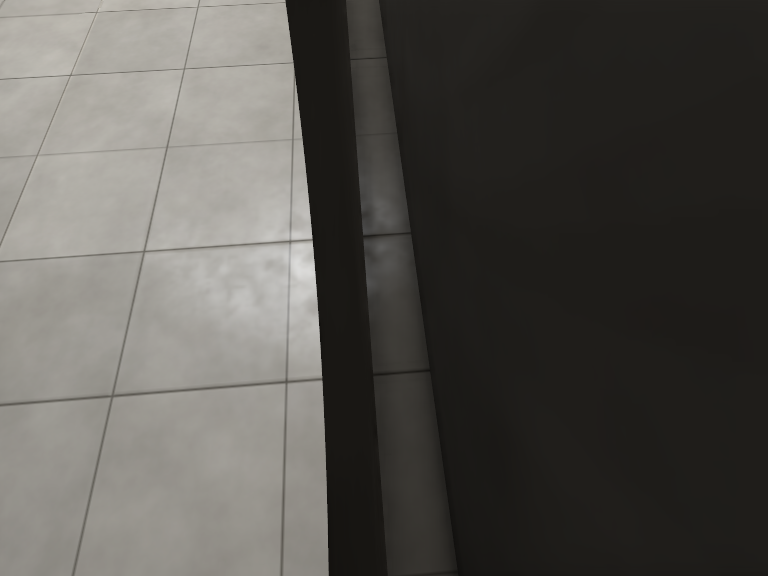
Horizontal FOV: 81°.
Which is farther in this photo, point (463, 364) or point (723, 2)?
point (463, 364)

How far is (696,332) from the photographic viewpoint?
0.448ft

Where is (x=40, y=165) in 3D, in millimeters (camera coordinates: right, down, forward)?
(-795, -284, 1048)

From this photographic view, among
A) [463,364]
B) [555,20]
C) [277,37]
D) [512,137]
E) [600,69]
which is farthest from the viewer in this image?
[277,37]

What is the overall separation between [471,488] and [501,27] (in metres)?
0.443

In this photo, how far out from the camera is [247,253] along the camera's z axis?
922 millimetres

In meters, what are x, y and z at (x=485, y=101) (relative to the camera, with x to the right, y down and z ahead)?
(0.076, -0.139, 0.338)

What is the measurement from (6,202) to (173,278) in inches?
18.00

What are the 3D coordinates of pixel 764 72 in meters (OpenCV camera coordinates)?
(0.090, -0.051, 0.108)

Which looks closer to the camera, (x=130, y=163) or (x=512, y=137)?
(x=512, y=137)

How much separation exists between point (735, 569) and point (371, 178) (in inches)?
37.80

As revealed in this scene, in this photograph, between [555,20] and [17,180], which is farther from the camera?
[17,180]

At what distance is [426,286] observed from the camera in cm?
75.9

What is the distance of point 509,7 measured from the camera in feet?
0.898

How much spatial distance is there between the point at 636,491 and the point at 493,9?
0.972ft

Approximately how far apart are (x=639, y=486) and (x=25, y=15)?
188.8cm

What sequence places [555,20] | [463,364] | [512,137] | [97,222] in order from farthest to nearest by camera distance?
[97,222], [463,364], [512,137], [555,20]

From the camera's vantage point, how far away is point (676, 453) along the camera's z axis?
150 millimetres

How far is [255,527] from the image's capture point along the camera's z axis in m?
0.676

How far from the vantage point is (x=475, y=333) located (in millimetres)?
427

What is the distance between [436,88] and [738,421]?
19.43 inches

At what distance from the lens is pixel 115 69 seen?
1.224 meters

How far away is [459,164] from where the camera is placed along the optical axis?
17.39 inches
